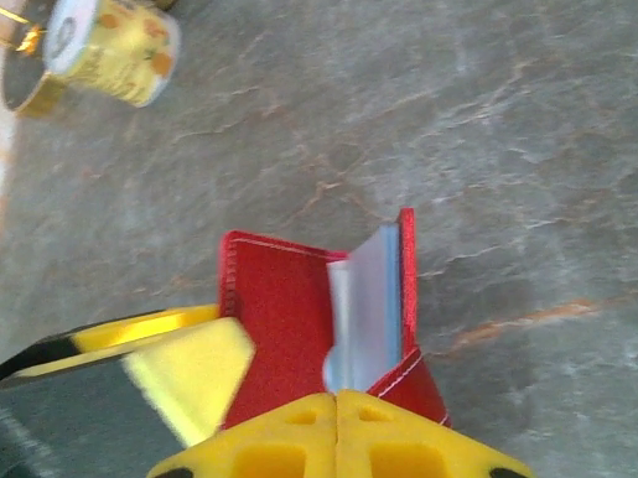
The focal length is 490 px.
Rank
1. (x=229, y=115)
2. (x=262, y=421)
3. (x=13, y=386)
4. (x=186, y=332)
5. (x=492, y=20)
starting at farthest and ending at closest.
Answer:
(x=229, y=115) > (x=492, y=20) > (x=186, y=332) > (x=13, y=386) > (x=262, y=421)

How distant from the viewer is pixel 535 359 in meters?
0.168

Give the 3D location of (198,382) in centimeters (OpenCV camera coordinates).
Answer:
(-3.4, 4.1, 13.9)

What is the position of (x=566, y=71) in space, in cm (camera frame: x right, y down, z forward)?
(9.3, -6.3, 17.6)

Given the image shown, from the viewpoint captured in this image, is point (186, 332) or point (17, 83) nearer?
point (186, 332)

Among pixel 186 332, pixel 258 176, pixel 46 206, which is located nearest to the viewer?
pixel 186 332

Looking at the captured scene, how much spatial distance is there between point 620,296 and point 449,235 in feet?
0.215

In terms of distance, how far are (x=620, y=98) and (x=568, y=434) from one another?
0.383 ft

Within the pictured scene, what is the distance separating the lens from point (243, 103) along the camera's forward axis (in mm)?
298

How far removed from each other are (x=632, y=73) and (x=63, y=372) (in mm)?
201

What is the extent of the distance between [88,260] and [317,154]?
238 mm

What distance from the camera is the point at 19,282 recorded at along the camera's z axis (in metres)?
0.474

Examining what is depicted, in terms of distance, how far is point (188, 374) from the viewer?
0.138m

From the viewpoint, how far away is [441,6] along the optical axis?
21.7cm

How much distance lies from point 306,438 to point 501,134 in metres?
0.156

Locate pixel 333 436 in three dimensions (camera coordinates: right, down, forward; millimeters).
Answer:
(2, 30, 73)

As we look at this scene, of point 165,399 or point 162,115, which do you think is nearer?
point 165,399

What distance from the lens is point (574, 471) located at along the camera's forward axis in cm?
15.5

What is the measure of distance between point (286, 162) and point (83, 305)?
225 mm

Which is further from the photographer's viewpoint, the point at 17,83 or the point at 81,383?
the point at 17,83

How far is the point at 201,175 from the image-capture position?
0.313 m

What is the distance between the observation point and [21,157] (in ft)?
1.727

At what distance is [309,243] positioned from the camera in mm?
245
